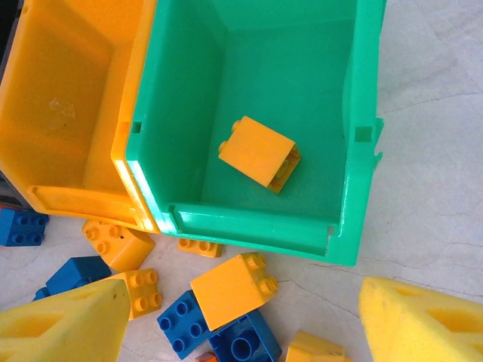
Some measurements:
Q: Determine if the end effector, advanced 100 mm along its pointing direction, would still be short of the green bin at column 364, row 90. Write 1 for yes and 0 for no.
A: 0
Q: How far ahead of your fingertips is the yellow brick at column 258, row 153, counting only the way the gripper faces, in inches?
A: Approx. 4.0 in.
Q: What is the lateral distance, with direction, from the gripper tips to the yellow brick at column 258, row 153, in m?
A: Best guess: 0.010 m to the right.
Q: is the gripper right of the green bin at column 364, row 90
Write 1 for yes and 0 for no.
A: 0
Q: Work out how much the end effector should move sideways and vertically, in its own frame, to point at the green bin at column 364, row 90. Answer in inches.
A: Go 2.0 in to the right and 2.1 in up.
